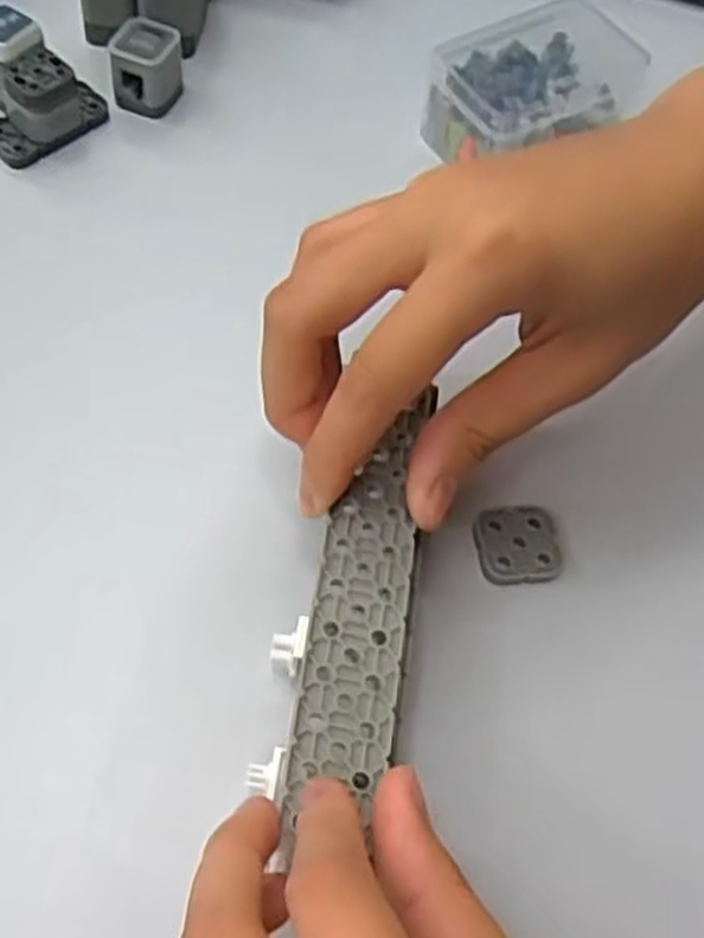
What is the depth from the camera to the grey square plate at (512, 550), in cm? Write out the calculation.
Opposite edges: (474, 545), (561, 545)
Real span parallel to the image plane ~ 2.8 cm
Span in pixels = 561 - 474 = 87 px
Focal length ~ 920 px
Depth = focal length * real span / span in pixels = 920 * 2.8 / 87 = 29.6 cm
